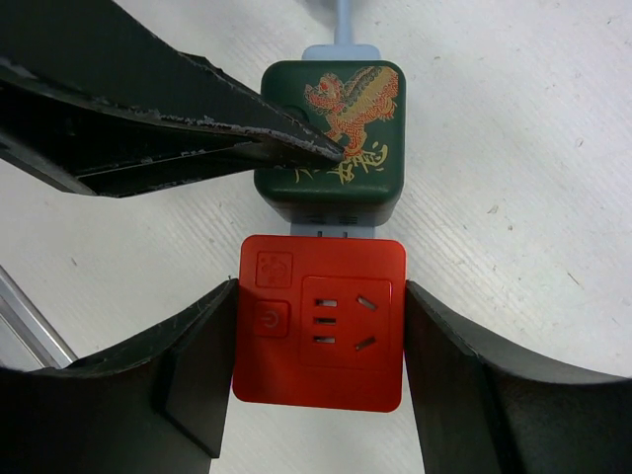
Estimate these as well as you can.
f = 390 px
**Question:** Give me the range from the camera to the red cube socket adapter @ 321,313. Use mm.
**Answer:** 133 millimetres.

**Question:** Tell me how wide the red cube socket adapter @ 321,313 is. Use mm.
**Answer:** 56 millimetres.

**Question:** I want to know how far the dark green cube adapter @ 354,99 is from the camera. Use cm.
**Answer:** 13.9 centimetres.

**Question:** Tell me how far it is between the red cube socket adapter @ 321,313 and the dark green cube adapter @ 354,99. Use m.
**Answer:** 0.077 metres.

